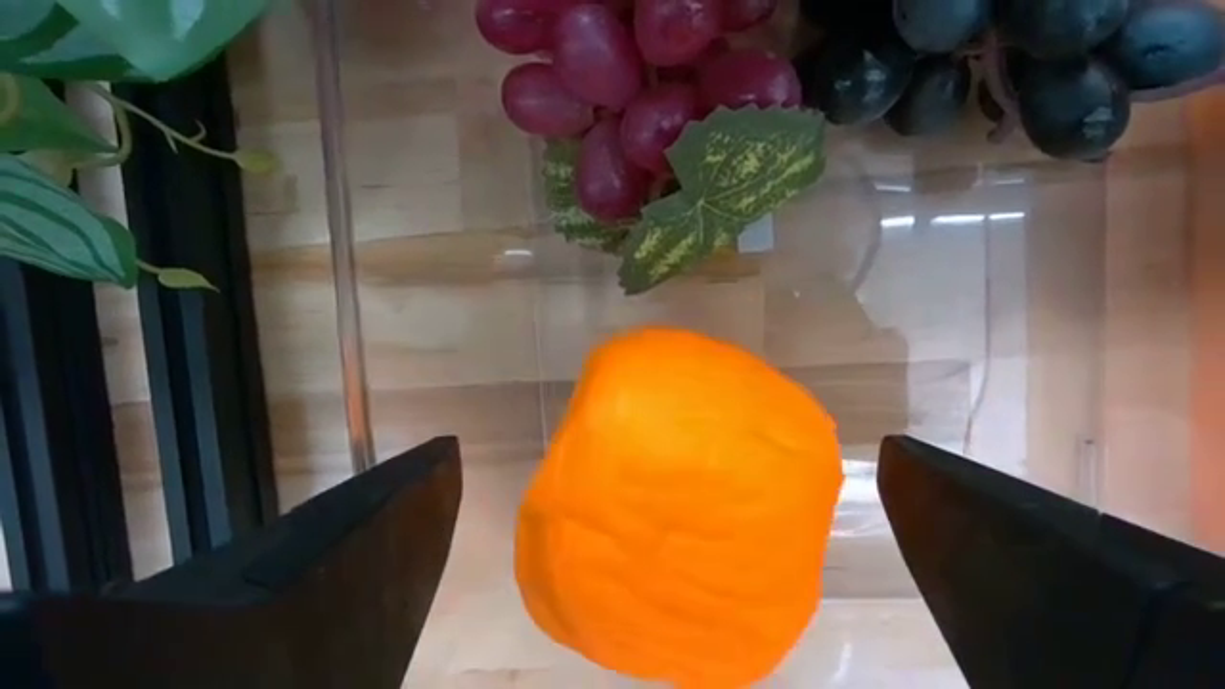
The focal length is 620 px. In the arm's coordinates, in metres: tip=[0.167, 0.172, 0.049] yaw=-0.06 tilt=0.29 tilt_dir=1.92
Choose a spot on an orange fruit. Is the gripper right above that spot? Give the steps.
Orange fruit: at (682, 508)
Where the gripper would land: (675, 458)
Gap right in the picture ≈ 0.001 m
Gap up in the picture ≈ -0.008 m
Picture right, in the arm's axes = (cos(yaw), sin(yaw)) = (cos(-0.06), sin(-0.06)) = (0.998, -0.060)
Picture up, in the arm's axes = (-sin(yaw), cos(yaw)) = (0.060, 0.998)
Move = gap right * picture right + gap up * picture up = 0.001 * (0.998, -0.060) + (-0.008) * (0.060, 0.998) = (0.001, -0.008) m
New position = tip + move = (0.167, 0.172) + (0.001, -0.008) = (0.168, 0.164) m
Distance to move = sqrt(0.001^2 + (-0.008)^2) = 0.008 m
Lined up (within 0.02 m)? 0.008 < 0.02, so yes
